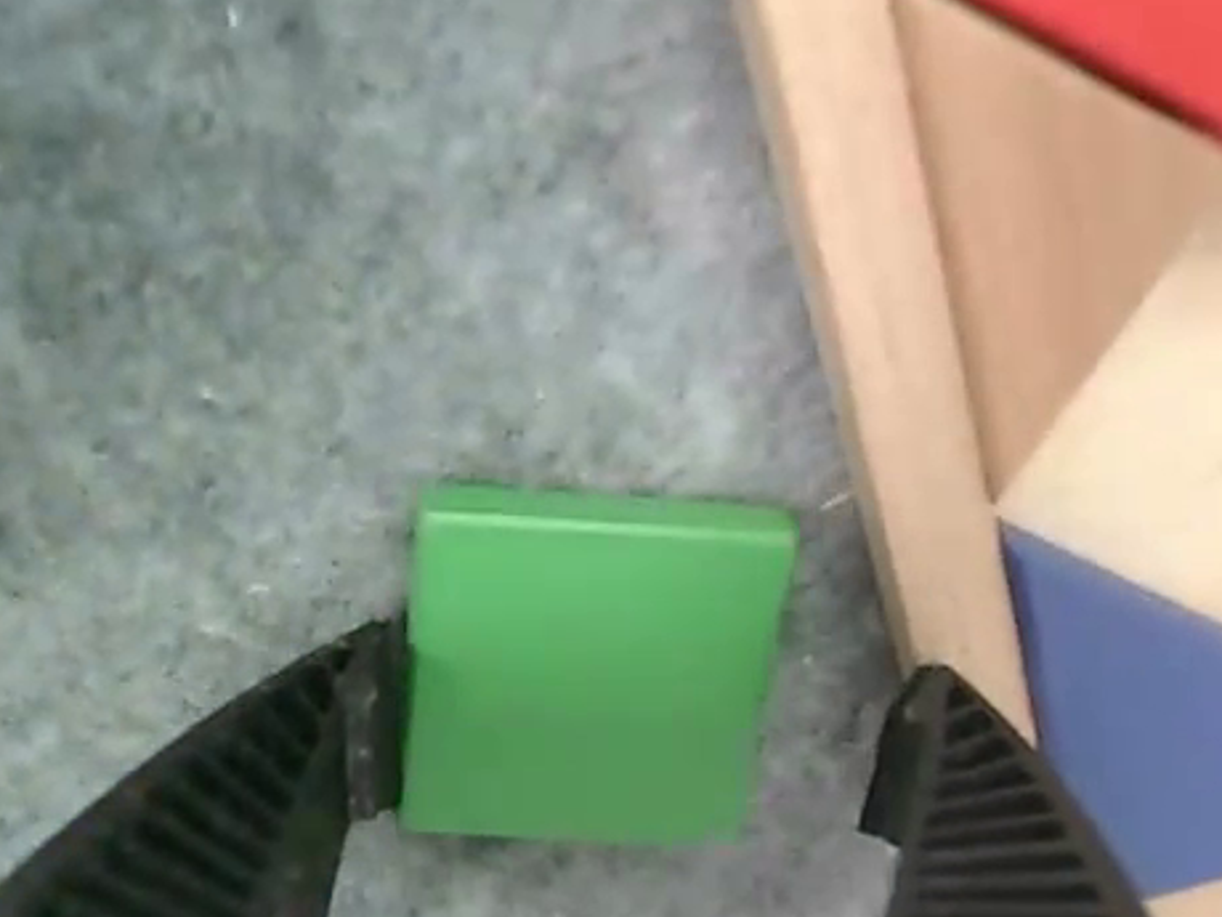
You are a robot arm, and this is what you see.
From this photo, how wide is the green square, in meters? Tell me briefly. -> roughly 0.037 m
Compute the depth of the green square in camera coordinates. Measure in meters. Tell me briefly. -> Estimated at 0.124 m.
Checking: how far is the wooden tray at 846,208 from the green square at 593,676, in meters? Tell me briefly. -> Roughly 0.052 m in a straight line.
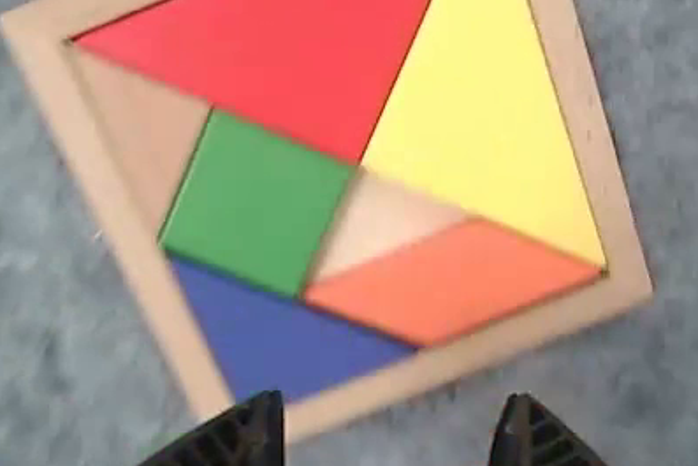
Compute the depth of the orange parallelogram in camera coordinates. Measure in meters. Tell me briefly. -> Estimated at 0.211 m.
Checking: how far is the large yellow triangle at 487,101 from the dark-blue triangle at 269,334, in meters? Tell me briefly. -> Roughly 0.081 m in a straight line.
